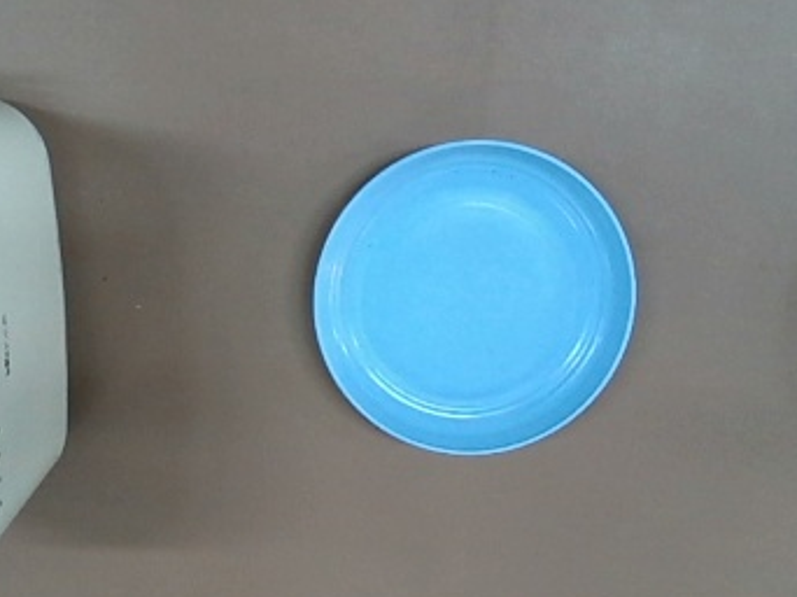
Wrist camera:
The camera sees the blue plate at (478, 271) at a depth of 22.4 inches.
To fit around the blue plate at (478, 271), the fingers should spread 7.8 inches.
